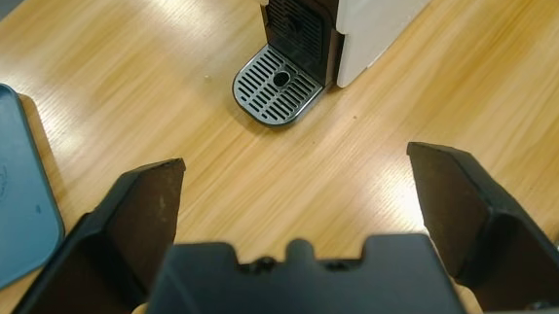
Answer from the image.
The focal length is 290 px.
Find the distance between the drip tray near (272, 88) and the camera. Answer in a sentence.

The drip tray near (272, 88) lies at roughly 0.313 meters from the camera.

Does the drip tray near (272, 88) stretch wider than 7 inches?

no

